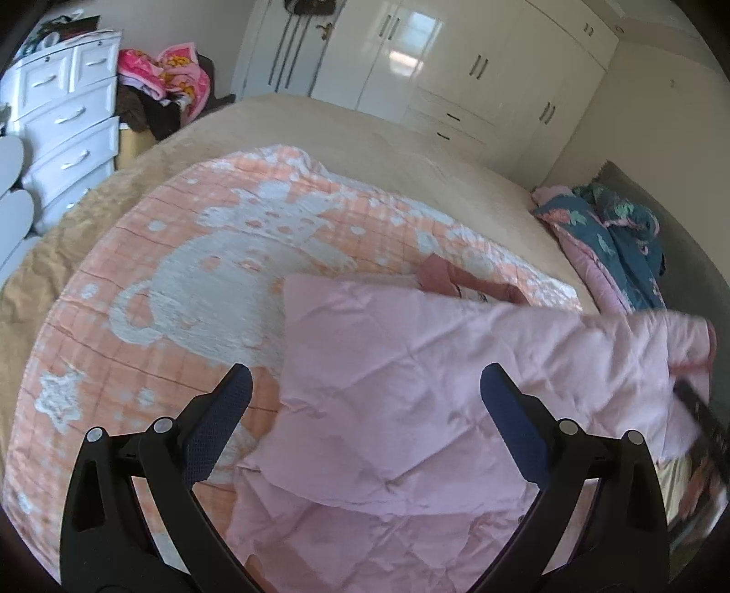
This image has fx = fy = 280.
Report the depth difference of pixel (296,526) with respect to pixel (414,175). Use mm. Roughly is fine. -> about -642 millimeters
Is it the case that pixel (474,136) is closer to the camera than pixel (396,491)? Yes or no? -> no
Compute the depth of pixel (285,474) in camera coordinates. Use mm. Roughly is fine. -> about 160 millimeters
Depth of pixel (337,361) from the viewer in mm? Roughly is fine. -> about 215 millimeters
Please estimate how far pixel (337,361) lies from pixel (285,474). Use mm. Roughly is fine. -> about 97 millimeters
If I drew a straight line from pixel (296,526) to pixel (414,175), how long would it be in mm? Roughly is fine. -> about 847 millimeters
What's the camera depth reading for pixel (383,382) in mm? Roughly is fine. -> about 211 millimeters
